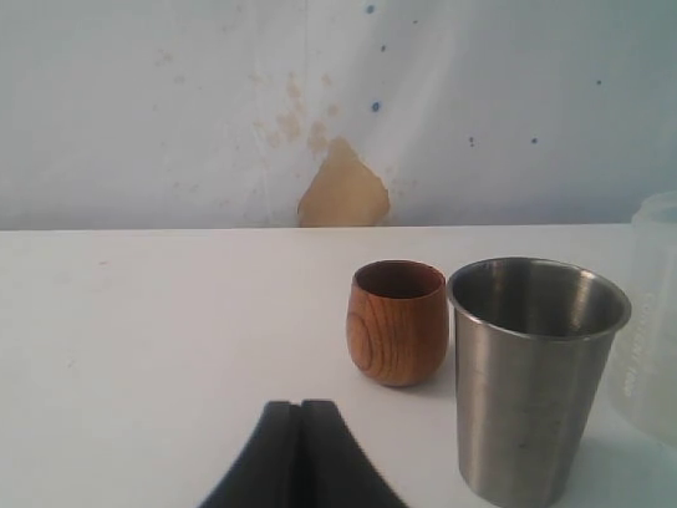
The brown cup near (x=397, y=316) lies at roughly 40.4 cm from the camera.
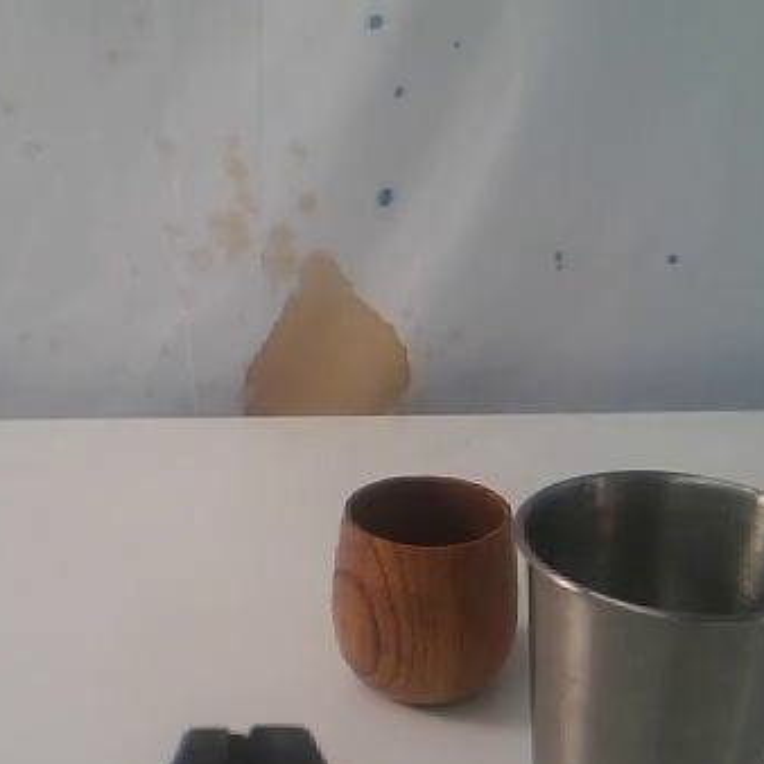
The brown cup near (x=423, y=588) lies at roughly 40.6 cm from the camera.
